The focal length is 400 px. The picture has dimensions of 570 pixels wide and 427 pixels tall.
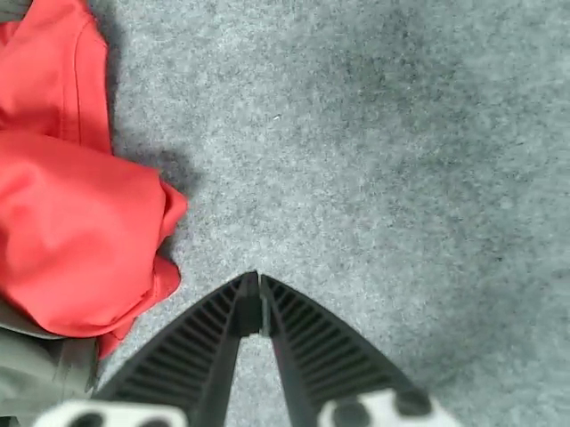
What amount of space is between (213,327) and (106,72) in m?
0.152

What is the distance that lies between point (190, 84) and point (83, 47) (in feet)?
0.169

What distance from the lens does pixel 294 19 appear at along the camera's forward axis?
0.620 ft

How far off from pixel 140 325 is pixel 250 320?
0.151 metres

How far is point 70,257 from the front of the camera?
184 millimetres

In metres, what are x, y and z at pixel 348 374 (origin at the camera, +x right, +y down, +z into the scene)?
(0.015, 0.035, 0.086)

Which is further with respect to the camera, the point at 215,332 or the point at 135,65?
the point at 135,65

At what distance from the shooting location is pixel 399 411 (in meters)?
0.073

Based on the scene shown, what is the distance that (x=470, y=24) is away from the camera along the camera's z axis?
189 millimetres

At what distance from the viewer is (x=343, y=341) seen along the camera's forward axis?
97 millimetres

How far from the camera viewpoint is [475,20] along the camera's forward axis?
0.188m

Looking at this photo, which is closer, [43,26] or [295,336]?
[295,336]

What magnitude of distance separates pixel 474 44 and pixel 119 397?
7.98 inches

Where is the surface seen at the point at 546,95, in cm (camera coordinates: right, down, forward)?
(13.3, -5.6, 20.0)

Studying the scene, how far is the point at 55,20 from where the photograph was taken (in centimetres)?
18.9

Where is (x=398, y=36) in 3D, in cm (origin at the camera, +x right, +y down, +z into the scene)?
(5.6, -8.1, 19.0)

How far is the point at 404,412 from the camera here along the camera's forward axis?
2.87 inches

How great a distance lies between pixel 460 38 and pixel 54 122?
0.663 ft

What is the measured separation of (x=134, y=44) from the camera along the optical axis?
194mm

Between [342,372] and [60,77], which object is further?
[60,77]
